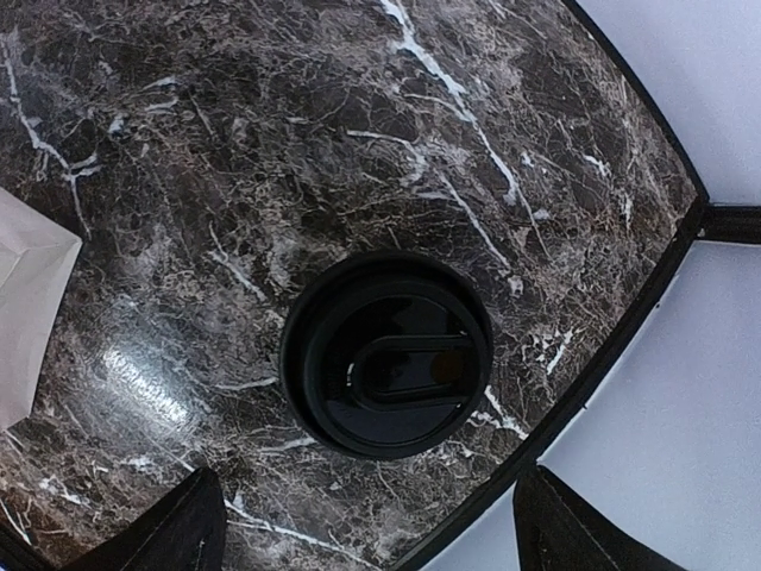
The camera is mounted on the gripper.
Looking down the gripper's axis, the fingertips are behind the black lid seen at (387, 347) by 6.0 cm.
The up/down move of the end effector in its own frame that lines it up with the black lid seen at (387, 347) is 0.5 cm up.
